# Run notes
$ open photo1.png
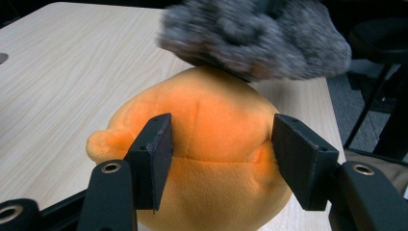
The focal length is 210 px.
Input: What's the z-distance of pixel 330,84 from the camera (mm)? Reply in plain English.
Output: Measured from the camera, pixel 330,84 is 1276 millimetres away.
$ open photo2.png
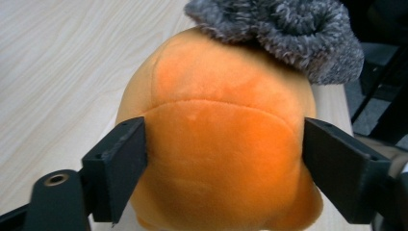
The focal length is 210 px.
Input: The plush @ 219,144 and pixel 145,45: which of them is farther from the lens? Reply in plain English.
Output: Of the plush @ 219,144 and pixel 145,45, the one with the larger depth is pixel 145,45.
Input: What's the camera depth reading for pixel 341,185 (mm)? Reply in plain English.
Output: The estimated depth of pixel 341,185 from the camera is 71 millimetres.
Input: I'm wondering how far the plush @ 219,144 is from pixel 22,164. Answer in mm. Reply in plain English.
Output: In the real scene, pixel 22,164 and the plush @ 219,144 are separated by 182 millimetres, point to point.
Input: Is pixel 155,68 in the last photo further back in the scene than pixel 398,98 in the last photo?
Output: Nope
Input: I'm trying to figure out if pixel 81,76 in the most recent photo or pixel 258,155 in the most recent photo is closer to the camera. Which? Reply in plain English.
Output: From the camera's viewpoint, the closer of pixel 81,76 in the most recent photo and pixel 258,155 in the most recent photo is pixel 258,155 in the most recent photo.
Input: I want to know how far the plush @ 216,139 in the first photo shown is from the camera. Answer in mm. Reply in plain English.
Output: The camera is separated from the plush @ 216,139 in the first photo shown by 89 millimetres.
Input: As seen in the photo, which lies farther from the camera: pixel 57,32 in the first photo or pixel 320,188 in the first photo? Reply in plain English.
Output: Seen from the camera, of pixel 57,32 in the first photo and pixel 320,188 in the first photo the further one is pixel 57,32 in the first photo.
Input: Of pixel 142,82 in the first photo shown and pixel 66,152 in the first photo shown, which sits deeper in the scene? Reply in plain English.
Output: From the camera's viewpoint, the farther of pixel 142,82 in the first photo shown and pixel 66,152 in the first photo shown is pixel 142,82 in the first photo shown.
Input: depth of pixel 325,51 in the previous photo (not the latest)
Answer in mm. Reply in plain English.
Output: Pixel 325,51 in the previous photo (not the latest) is at a depth of 150 millimetres.
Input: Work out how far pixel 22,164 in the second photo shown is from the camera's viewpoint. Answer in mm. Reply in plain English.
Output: The distance from the camera to pixel 22,164 in the second photo shown is 170 millimetres.
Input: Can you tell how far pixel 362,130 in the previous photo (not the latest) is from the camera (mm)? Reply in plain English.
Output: The camera depth at pixel 362,130 in the previous photo (not the latest) is 1049 millimetres.
